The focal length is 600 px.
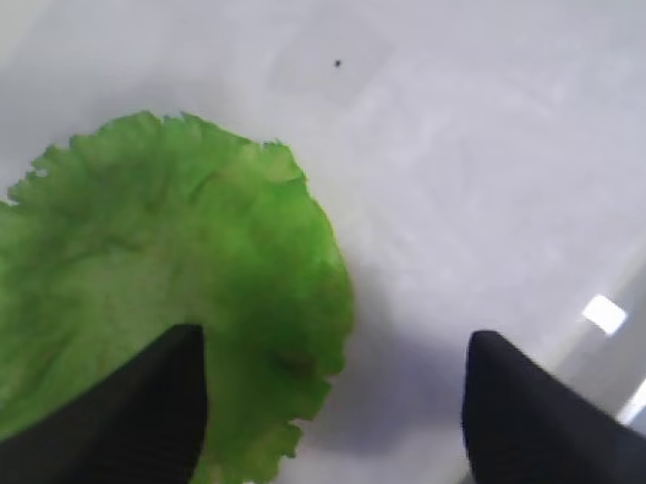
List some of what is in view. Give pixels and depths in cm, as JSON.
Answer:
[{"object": "lettuce", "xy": [131, 265], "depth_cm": 17.7}]

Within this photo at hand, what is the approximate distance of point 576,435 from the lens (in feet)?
0.256

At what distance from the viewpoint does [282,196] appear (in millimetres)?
169

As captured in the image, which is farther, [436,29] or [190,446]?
[436,29]

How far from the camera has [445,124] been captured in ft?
0.590

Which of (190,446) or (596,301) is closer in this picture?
(190,446)

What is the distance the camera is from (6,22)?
213 mm

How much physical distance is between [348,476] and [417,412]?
0.029m

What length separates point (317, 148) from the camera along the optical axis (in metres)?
0.188

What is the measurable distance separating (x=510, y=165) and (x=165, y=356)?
0.118 m

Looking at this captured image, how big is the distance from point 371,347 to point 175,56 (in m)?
0.114

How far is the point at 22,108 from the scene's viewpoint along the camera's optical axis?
0.211 meters

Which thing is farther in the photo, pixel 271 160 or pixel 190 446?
pixel 271 160

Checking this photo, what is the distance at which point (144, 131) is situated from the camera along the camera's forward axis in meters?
0.184

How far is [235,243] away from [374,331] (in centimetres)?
5.0

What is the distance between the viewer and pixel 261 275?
6.62 inches

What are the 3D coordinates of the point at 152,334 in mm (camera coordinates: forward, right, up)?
(174, -49, -26)

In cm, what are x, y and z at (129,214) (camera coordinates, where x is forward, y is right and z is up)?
(17.9, -5.7, 0.8)
